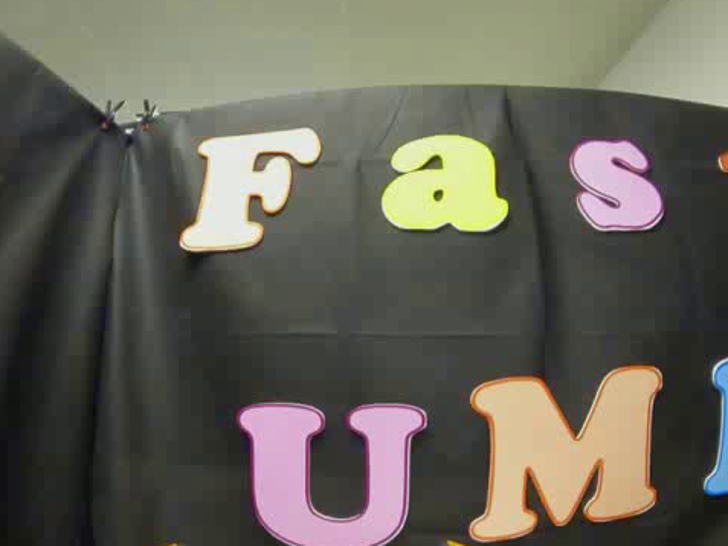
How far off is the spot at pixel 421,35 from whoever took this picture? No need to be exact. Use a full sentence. From the look of it, the spot at pixel 421,35 is 240cm from the camera.
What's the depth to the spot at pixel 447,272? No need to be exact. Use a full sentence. Along the camera's viewing axis, the spot at pixel 447,272 is 83cm out.
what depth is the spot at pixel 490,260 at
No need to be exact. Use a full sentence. From the viewpoint of this photo, the spot at pixel 490,260 is 83cm away.
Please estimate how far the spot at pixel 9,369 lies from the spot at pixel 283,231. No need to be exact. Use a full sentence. Measured in 3D, the distance from the spot at pixel 9,369 to the spot at pixel 283,231 is 56cm.
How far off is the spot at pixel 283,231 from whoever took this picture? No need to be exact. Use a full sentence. The camera's distance to the spot at pixel 283,231 comes out to 91cm.
